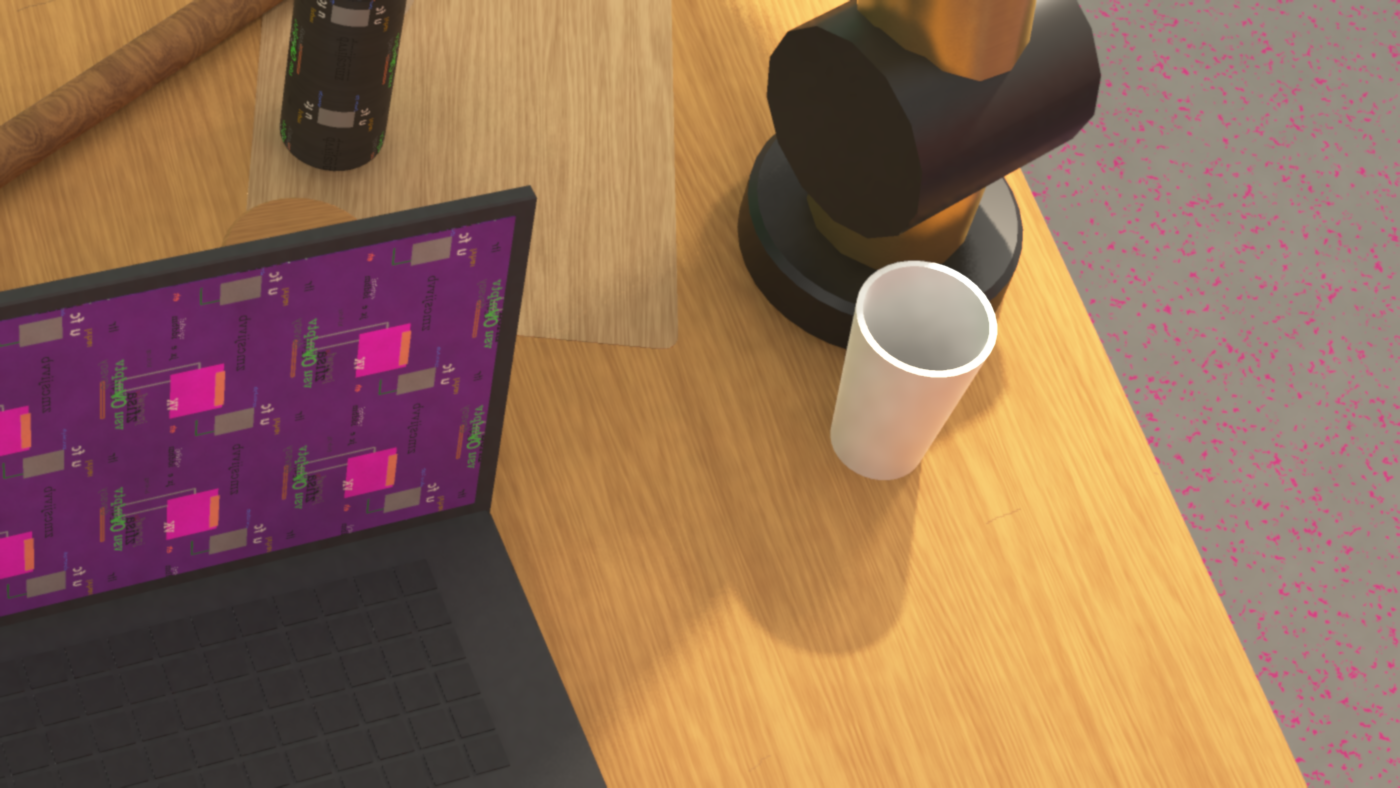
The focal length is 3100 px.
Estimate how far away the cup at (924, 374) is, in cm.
147.6
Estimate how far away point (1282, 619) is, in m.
2.399
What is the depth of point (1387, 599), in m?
2.429
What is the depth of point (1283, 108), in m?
2.722
